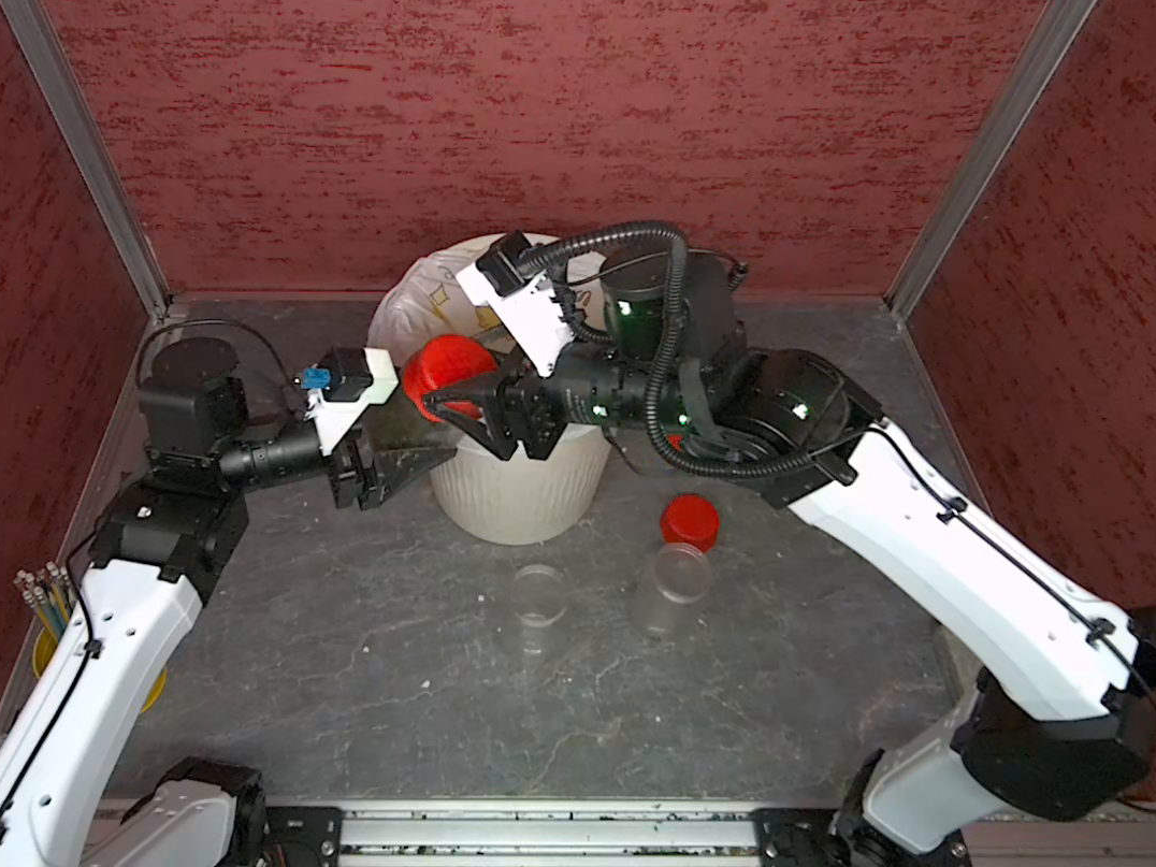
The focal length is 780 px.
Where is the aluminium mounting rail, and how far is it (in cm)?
(394, 851), 76.7 cm
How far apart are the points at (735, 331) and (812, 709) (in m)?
0.590
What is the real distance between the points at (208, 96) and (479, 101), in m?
0.349
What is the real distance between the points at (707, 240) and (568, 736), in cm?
72.1
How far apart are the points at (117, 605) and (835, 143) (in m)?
1.003
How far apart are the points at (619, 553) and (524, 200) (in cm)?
50.9
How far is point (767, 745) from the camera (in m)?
0.824
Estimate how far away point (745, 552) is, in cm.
96.4
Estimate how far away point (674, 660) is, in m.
0.883
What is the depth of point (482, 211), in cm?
113.6
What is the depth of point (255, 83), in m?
0.984
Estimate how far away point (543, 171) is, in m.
1.082
